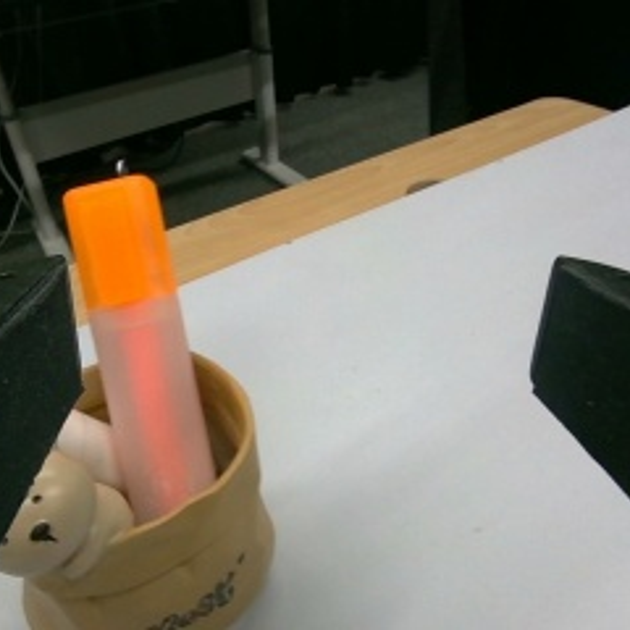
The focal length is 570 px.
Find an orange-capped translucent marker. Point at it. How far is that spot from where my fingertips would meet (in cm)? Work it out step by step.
Where the fingertips would meet: pixel (315, 325), depth ≈ 11.2 cm
Orange-capped translucent marker: pixel (111, 208), depth ≈ 15.8 cm
Forward = object depth - fingertip depth = 15.8 - 11.2 = 4.6 cm
Right of the fingertips ≈ -5.2 cm
Down from the fingertips ≈ -3.2 cm
Distance = √(forward² + right² + down²) = √(4.6² + (-5.2)² + (-3.2)²) = 7.6 cm
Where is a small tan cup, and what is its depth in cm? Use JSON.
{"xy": [177, 576], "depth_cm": 15.3}
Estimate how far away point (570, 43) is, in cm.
112.4
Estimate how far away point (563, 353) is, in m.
0.097
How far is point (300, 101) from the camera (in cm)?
239.2
